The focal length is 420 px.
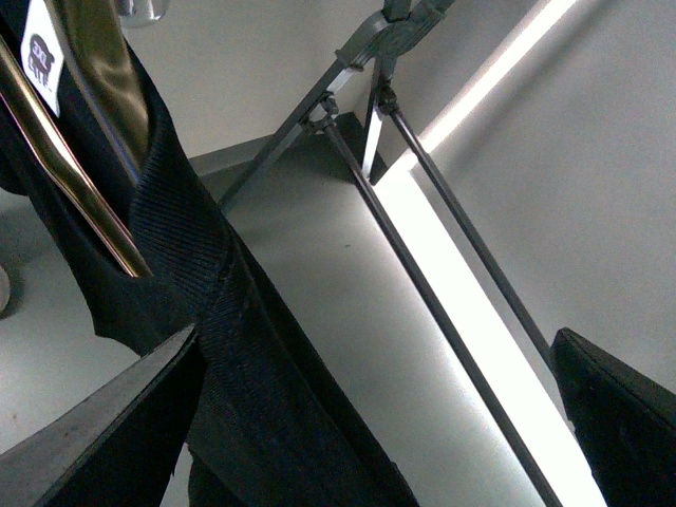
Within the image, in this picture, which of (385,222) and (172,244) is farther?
(385,222)

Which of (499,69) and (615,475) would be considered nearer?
(615,475)

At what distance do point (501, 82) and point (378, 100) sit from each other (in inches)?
13.10

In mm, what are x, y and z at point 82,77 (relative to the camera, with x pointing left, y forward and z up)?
(56, 93, 40)

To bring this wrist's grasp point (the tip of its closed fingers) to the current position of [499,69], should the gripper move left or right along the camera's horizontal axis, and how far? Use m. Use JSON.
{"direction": "right", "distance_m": 0.373}

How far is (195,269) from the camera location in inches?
3.22

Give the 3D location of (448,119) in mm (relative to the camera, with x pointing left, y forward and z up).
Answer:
(-300, 1134, 377)

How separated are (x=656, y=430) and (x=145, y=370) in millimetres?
89

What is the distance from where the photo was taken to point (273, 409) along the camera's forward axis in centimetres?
8.8

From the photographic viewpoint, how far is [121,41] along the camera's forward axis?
10.0cm

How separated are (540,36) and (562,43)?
2.01 inches

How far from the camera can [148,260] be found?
84mm

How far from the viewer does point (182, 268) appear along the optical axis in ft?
0.268

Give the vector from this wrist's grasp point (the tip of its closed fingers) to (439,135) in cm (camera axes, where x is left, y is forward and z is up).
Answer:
(-27.7, 107.6, 36.5)

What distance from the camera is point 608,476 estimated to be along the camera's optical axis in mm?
82

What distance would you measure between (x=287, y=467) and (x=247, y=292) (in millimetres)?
41

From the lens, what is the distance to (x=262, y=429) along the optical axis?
0.292ft

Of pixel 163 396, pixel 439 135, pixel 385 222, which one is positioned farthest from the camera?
pixel 439 135

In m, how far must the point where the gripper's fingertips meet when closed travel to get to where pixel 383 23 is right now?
0.699

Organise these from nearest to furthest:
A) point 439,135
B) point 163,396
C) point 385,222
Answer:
point 163,396
point 385,222
point 439,135

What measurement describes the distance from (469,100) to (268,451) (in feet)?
3.708

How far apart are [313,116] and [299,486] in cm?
83.3

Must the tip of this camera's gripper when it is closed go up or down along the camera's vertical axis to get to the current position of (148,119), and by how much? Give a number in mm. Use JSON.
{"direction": "up", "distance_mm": 49}

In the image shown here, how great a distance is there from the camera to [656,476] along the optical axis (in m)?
0.070

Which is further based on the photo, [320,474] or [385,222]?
[385,222]

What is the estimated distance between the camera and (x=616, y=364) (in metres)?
0.082

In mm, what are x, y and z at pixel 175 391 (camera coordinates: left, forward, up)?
(30, 79, -25)
